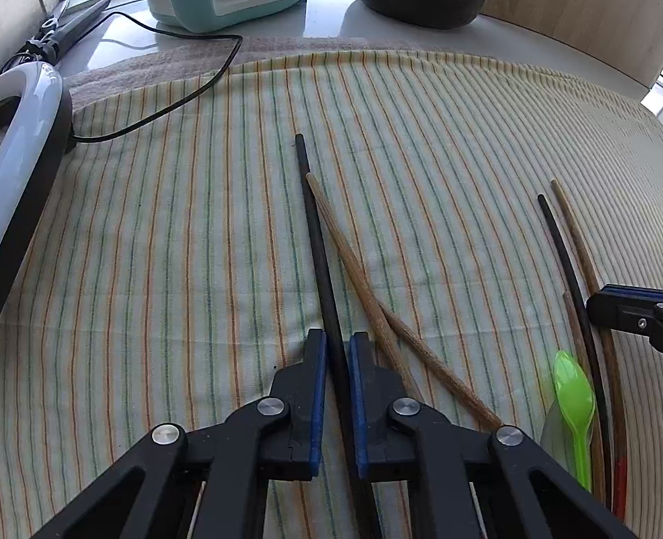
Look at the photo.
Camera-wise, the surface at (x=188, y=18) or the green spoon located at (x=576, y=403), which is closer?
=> The green spoon located at (x=576, y=403).
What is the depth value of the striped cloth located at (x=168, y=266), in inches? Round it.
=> 5 inches.
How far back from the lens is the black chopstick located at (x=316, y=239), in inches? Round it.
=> 6 inches.
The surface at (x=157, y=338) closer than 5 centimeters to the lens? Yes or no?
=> No.
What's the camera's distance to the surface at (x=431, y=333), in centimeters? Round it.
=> 13 centimeters.
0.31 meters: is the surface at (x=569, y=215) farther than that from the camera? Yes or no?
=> No.
